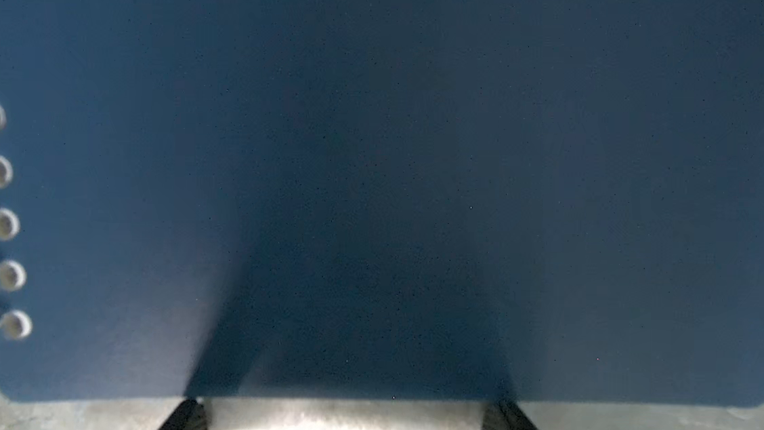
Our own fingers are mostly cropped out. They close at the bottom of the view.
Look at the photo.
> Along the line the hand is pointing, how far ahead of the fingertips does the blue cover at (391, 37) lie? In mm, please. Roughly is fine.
24 millimetres
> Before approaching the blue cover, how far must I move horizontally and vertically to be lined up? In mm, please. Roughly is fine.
10 millimetres right, then 70 millimetres up
